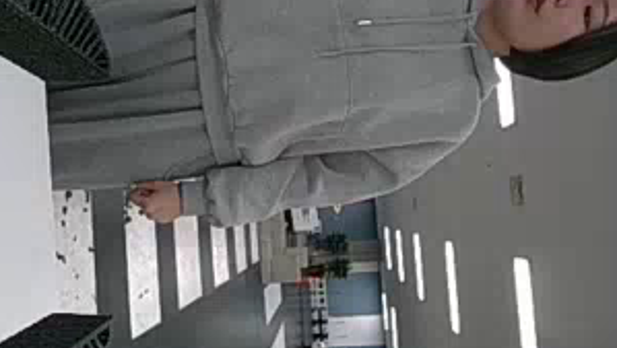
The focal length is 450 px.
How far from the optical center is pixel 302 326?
11597mm

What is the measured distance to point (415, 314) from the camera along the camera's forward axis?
8778mm

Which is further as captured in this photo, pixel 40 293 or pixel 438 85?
pixel 438 85

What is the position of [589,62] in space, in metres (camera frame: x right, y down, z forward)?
(0.456, -0.181, 0.771)

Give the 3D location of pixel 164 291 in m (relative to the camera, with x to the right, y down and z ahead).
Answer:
(-0.914, 0.743, 2.734)

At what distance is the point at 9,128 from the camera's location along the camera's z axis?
0.471m

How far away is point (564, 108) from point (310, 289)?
30.360 feet

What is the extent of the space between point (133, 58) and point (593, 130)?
2883mm

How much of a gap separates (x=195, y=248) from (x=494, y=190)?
2931 mm

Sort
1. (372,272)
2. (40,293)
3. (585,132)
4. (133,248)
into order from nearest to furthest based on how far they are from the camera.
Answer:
(40,293)
(133,248)
(585,132)
(372,272)

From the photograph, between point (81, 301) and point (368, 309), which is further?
point (368, 309)

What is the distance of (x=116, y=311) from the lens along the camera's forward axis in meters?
2.119

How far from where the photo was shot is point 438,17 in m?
0.757

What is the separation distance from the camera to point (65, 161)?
754mm

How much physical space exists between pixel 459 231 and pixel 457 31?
5.362 metres

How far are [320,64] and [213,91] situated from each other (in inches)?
7.10

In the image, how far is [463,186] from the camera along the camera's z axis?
553.2cm

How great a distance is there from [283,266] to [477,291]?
8.704ft

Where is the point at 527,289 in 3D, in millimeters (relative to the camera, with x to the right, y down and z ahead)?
(1830, 978, 3844)

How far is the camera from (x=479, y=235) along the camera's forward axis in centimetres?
500.3

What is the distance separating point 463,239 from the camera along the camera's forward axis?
565.9 centimetres

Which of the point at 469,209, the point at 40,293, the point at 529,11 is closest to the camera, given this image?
the point at 40,293

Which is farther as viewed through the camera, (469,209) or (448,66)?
(469,209)
